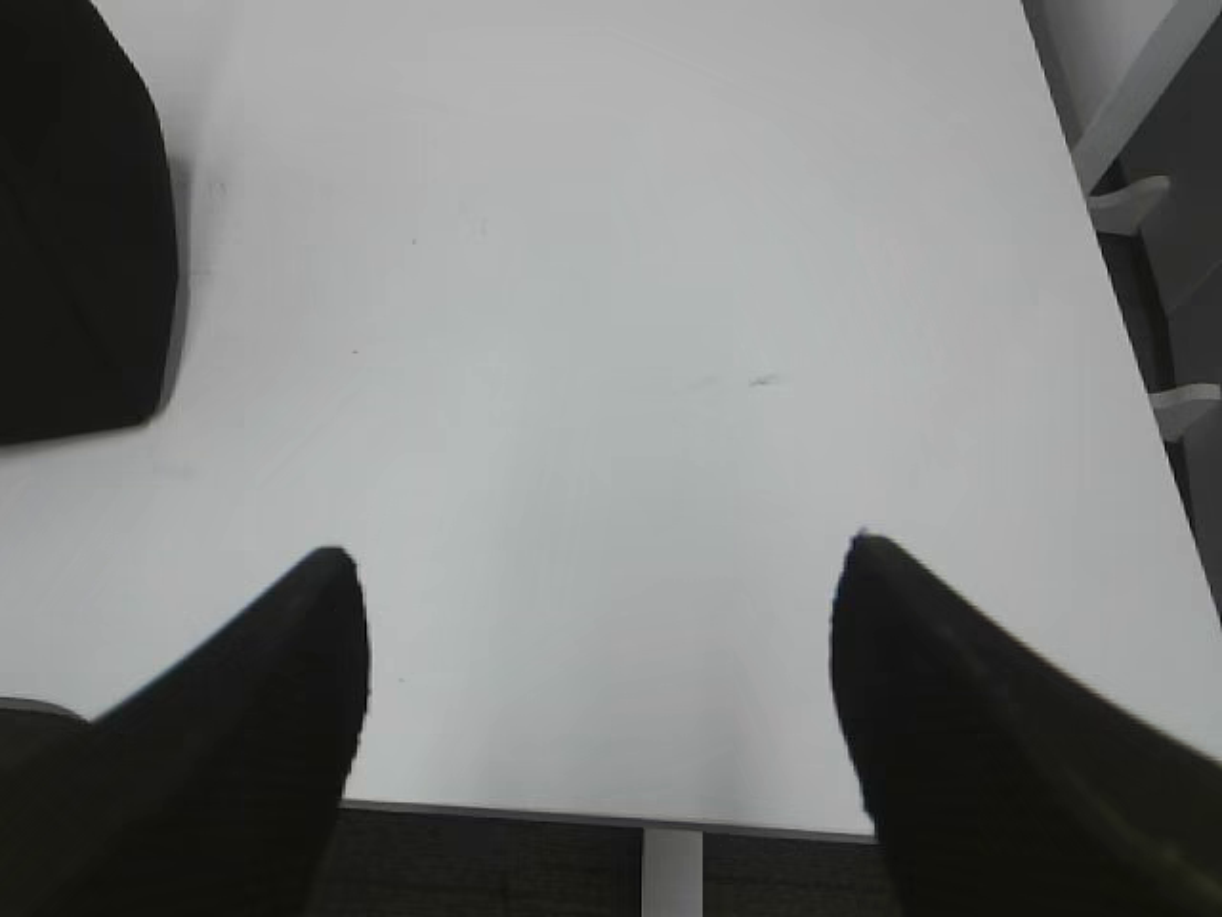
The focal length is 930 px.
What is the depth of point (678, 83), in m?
0.470
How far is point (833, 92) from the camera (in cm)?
47.5
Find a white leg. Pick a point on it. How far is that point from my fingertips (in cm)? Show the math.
Where the fingertips would meet: at (606, 620), depth ≈ 12.1 cm
White leg: at (669, 881), depth ≈ 92.2 cm
Ahead = object depth − fingertip depth = 92.2 − 12.1 = 80.1 cm
Right of the fingertips ≈ 5.4 cm
Down from the fingertips ≈ 42.2 cm
Straight-line distance = √(ahead² + right² + down²) = √(80.1² + 5.4² + 42.2²) = 90.7 cm
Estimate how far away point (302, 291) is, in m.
0.389
